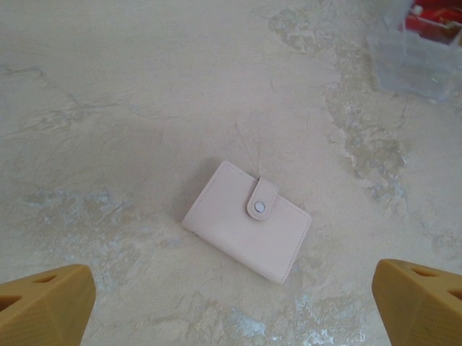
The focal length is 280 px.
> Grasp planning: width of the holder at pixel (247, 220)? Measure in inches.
4.1 in.
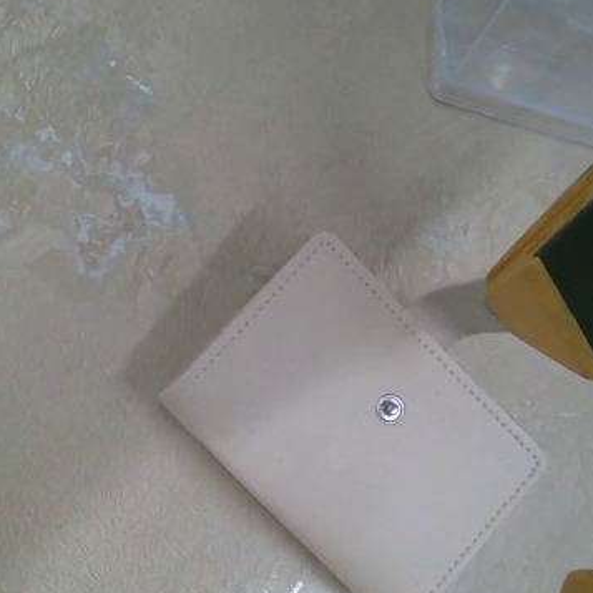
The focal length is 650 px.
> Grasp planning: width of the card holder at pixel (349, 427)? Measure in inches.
2.8 in.
